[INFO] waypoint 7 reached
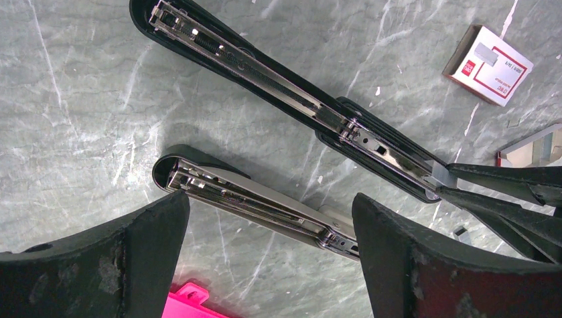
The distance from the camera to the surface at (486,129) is 26.4 centimeters.
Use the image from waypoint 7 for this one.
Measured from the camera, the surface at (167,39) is 15.0 centimeters away.
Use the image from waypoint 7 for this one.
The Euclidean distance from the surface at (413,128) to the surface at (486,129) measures 8.0 centimeters.
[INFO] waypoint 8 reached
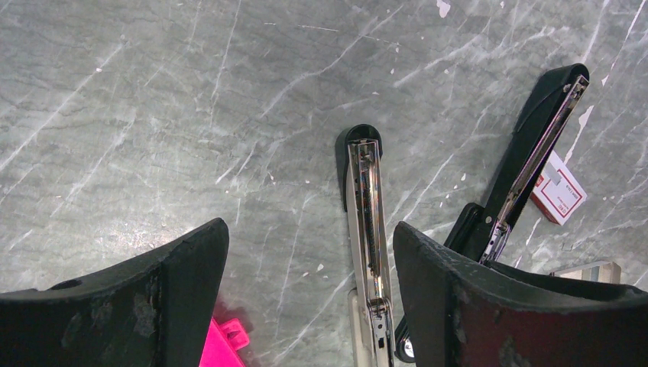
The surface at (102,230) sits 22.1 centimeters from the camera.
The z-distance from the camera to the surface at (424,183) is 27.5 centimeters.
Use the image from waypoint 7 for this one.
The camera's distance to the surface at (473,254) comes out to 7.2 centimeters.
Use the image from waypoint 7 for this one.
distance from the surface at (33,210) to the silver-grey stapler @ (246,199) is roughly 14.4 centimeters
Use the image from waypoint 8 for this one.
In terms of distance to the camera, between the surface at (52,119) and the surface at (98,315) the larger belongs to the surface at (52,119).
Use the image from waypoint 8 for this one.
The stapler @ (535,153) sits 26.3 centimeters from the camera.
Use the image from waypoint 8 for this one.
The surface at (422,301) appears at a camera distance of 10.5 centimeters.
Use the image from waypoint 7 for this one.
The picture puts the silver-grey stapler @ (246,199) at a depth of 20.5 centimeters.
